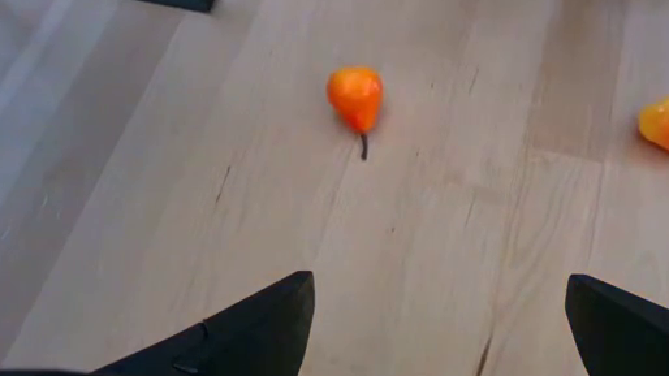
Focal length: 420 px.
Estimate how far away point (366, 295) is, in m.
0.22
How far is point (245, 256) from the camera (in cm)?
22.9
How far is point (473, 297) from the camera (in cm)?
21.8
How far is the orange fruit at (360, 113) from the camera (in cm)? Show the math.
True span ~ 2.5 cm
Edges: (335, 113), (379, 113)
Span in pixels = 379 - 335 = 44 px
Depth = focal length * true span / span in pixels = 420 * 2.5 / 44 = 23.9 cm
